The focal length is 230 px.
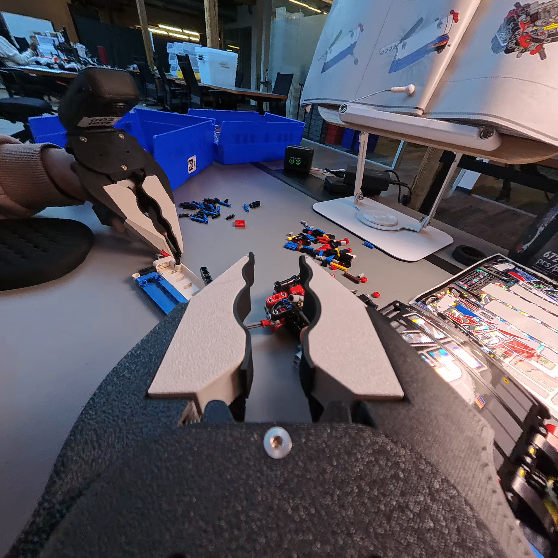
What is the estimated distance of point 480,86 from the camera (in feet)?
0.840

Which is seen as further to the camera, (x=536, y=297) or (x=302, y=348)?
(x=536, y=297)

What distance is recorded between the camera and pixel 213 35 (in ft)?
13.970

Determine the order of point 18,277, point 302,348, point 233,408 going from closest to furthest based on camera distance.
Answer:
point 302,348, point 233,408, point 18,277

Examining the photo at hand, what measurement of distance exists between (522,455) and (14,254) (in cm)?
43.2

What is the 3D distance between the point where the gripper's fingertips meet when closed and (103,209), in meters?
0.248

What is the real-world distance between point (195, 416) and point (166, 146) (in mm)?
462

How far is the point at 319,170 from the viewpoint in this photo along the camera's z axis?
2.188 ft

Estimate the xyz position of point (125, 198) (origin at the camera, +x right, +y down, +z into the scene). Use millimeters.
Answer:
(-176, -92, 267)

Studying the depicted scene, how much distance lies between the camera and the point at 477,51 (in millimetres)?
261

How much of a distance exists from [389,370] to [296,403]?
129 mm

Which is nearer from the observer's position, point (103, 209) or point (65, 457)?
point (65, 457)

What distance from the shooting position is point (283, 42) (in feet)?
16.020

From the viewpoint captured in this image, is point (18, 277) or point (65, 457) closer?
point (65, 457)

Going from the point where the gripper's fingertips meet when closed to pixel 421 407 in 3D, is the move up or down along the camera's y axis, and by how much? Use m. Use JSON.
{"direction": "down", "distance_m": 0.047}

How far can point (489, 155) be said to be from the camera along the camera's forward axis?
10.67 inches

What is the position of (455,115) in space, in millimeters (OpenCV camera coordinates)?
(204, -189, 269)

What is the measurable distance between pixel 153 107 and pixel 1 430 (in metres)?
6.284

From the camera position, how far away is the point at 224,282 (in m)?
0.107

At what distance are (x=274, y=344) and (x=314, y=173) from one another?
0.585 m

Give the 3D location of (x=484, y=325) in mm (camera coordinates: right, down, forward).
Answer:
(220, 49, 250)

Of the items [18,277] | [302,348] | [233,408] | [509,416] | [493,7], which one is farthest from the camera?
[493,7]

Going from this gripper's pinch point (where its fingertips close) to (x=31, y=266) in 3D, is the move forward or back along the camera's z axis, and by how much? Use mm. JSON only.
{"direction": "forward", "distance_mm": 85}

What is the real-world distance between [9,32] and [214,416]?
6.849 meters

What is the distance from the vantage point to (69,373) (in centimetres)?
17.8

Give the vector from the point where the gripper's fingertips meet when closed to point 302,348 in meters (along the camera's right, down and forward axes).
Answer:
(0.008, 0.037, -0.076)

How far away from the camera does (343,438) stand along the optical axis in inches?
1.98
